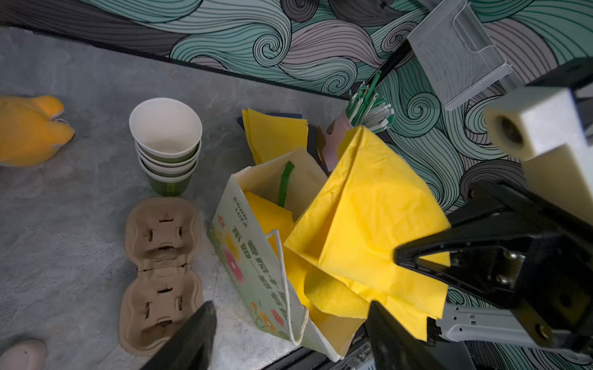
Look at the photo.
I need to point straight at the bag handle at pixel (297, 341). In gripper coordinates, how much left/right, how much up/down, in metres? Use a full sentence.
To line the gripper up with the bag handle at pixel (297, 341) in its own frame, it should move 0.007 metres right and 0.138 metres down.
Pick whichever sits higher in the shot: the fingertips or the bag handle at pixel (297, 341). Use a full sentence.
The fingertips are higher in the shot.
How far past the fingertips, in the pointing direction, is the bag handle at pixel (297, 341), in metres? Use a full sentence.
The approach depth from the fingertips to the bag handle at pixel (297, 341) is about 0.065 metres.
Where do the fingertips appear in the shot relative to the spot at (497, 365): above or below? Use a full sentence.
In the shot, the fingertips are above the spot at (497, 365).
